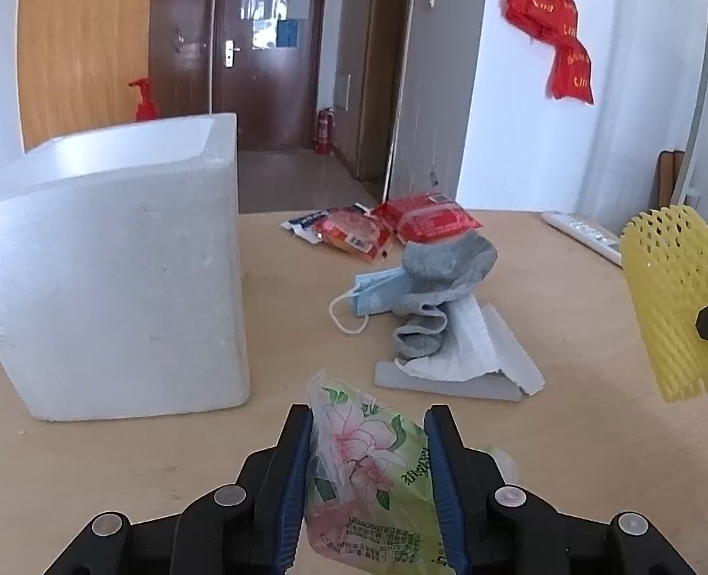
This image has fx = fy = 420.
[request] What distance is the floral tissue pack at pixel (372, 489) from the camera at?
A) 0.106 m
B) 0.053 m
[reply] A
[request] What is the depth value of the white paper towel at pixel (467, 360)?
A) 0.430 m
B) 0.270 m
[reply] B
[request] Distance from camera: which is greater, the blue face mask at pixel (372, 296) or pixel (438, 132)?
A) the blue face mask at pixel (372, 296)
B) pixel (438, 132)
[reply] B
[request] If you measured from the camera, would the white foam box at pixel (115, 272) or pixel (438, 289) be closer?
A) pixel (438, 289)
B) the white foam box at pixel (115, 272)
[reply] B
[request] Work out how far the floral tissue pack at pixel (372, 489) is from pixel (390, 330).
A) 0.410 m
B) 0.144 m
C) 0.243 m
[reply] C
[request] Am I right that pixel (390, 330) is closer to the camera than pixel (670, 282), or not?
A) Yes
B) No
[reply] B
